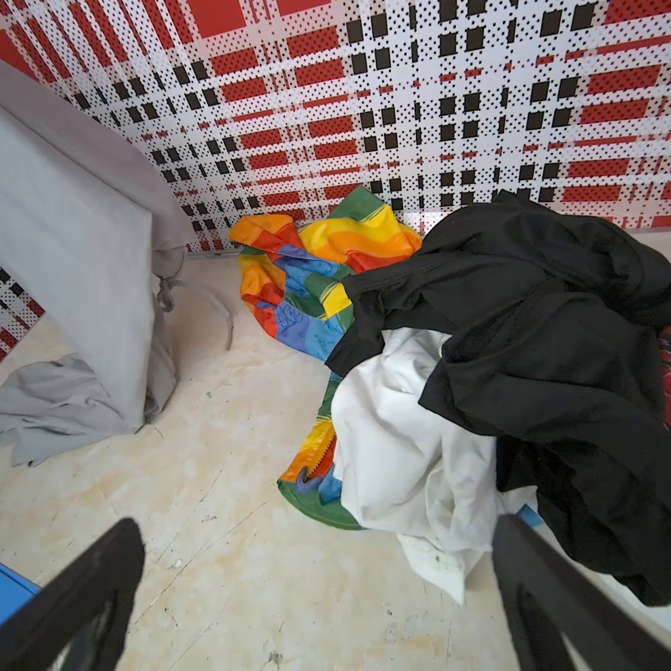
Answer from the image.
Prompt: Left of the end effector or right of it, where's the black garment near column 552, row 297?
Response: Looks like right.

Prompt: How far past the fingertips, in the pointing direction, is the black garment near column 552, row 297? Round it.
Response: Approximately 0.15m.

